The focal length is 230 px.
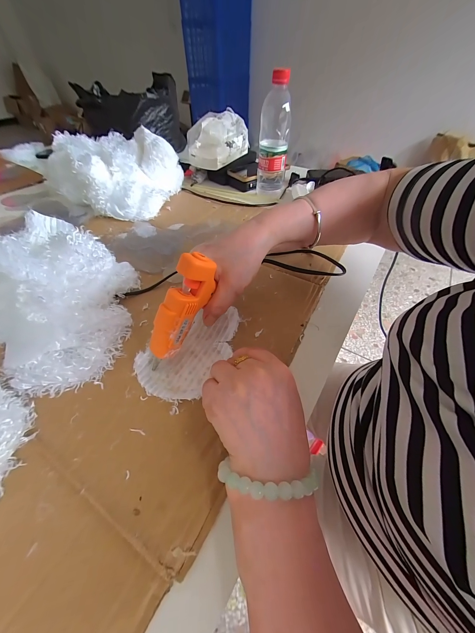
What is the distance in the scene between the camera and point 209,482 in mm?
190

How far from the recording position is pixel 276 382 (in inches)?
6.92

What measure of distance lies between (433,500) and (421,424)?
52 millimetres

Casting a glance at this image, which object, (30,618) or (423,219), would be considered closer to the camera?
(30,618)

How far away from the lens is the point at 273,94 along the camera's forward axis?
0.439m

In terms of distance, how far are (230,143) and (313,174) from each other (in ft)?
0.805

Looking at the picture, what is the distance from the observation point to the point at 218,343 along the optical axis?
273mm

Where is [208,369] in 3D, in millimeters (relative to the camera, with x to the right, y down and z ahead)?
(-33, 60, 255)

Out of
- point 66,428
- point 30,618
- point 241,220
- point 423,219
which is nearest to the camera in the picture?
point 30,618

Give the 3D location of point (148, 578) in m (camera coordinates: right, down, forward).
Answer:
(-0.061, 0.180, 0.155)

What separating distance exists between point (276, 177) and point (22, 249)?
0.521m

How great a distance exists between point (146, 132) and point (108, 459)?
2.175ft

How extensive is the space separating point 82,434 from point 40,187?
2.362 feet

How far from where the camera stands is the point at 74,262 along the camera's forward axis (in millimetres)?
277

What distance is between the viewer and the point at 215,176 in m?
0.633

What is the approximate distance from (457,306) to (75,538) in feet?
1.194

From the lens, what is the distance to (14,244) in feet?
0.788

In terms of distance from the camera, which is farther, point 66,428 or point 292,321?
point 292,321

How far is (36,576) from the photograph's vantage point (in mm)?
154

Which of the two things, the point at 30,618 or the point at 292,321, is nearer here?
the point at 30,618

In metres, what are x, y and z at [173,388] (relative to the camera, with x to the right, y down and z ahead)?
(-0.067, 0.076, 0.237)

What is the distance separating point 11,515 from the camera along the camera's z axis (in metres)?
0.174

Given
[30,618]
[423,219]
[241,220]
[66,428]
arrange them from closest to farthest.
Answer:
1. [30,618]
2. [66,428]
3. [423,219]
4. [241,220]
